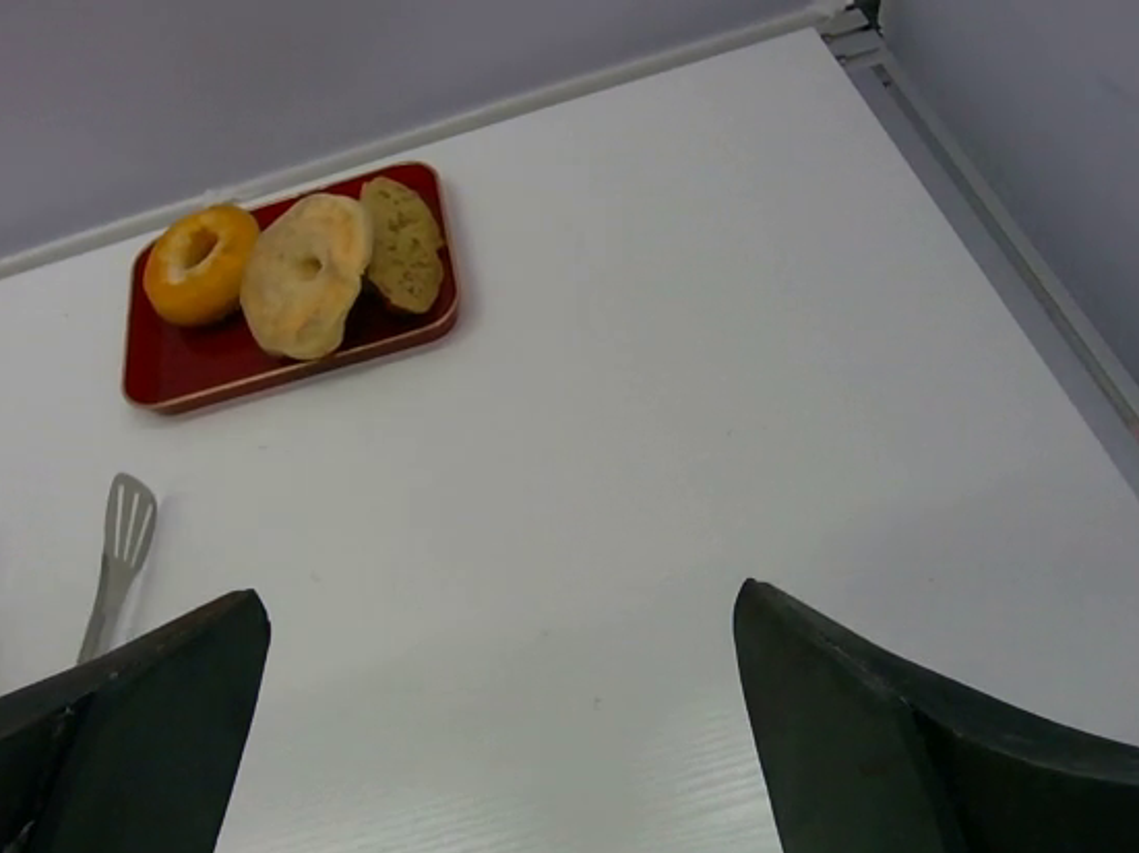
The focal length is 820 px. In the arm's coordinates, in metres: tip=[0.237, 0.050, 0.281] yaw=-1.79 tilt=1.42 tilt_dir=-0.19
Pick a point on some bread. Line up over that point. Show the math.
Bread: at (406, 269)
Where the gripper would land: (638, 835)
Offset right in the picture ~ -0.120 m
Offset up in the picture ~ 0.339 m
Picture right, in the arm's axes = (cos(yaw), sin(yaw)) = (cos(-1.79), sin(-1.79)) = (-0.217, -0.976)
Picture up, in the arm's axes = (-sin(yaw), cos(yaw)) = (0.976, -0.217)
Move = offset right * picture right + offset up * picture up = -0.120 * (-0.217, -0.976) + 0.339 * (0.976, -0.217) = (0.357, 0.044) m
New position = tip + move = (0.237, 0.050) + (0.357, 0.044) = (0.594, 0.094) m
Length of the move = sqrt(0.357**2 + 0.044**2) = 0.360 m
Already lined up (within 0.02 m)? 0.360 >= 0.02, so no
